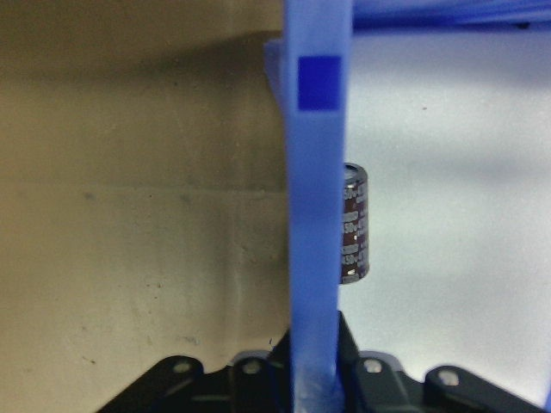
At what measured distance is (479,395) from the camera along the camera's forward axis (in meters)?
0.10

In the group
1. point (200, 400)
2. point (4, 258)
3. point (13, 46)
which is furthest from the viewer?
point (4, 258)

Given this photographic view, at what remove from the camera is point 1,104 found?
0.20 meters

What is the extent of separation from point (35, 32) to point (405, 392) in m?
0.21

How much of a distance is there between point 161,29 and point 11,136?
0.317 ft

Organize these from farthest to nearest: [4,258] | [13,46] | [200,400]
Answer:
[4,258], [13,46], [200,400]

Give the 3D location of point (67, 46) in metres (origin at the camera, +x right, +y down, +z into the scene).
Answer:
(-0.101, -0.077, 0.191)

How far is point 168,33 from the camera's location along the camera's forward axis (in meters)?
0.19

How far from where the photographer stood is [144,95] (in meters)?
0.20

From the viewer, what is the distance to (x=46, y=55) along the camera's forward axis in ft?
0.63

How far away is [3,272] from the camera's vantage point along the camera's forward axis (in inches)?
9.27

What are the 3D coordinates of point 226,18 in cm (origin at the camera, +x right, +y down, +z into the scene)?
(-2.5, -9.0, 19.0)

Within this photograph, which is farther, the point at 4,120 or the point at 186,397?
the point at 4,120

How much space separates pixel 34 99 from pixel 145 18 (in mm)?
70

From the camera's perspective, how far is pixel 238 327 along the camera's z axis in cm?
26.1

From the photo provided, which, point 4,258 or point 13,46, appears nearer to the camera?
point 13,46

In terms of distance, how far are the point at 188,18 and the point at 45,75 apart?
7.6 cm

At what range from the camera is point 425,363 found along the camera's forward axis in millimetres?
264

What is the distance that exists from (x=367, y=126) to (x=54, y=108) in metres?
0.16

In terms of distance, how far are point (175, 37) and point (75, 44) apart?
0.05 metres

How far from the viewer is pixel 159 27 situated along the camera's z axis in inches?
7.47

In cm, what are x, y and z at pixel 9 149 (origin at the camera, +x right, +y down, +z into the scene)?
(-14.2, -3.0, 20.8)
